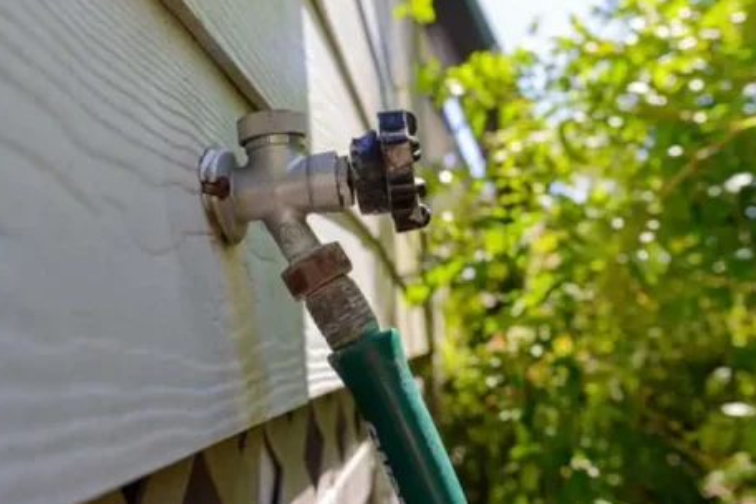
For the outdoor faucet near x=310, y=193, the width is 118 mm.
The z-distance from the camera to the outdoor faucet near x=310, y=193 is 665 mm.
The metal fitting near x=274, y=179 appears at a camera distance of 670 mm.
